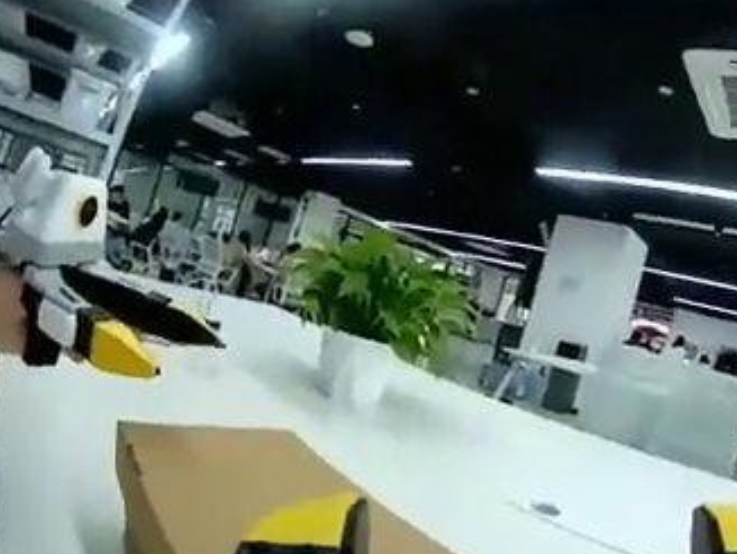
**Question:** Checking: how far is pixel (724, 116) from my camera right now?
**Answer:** 6.8 feet

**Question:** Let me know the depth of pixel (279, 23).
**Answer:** 11.0 feet

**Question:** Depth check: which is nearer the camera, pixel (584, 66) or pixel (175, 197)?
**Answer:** pixel (584, 66)

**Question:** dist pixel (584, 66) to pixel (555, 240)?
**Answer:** 10.4 feet

